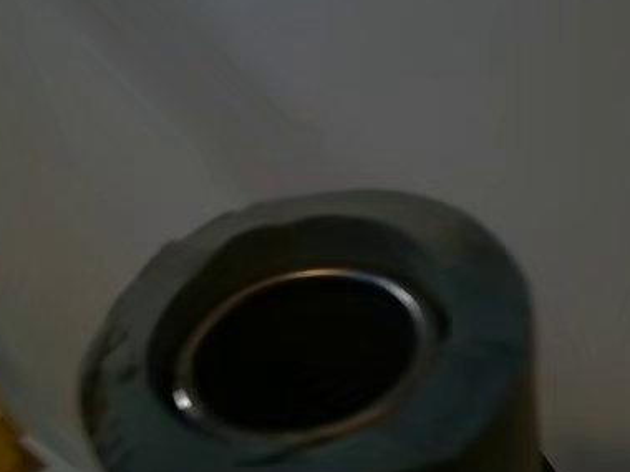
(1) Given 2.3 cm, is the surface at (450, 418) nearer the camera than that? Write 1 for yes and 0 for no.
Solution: 0
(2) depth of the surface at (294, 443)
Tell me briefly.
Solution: Looks like 6.3 cm.
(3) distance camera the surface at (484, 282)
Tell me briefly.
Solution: I'd say 6.8 cm.
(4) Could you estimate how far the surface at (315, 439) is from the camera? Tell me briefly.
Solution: 6.5 cm or so.
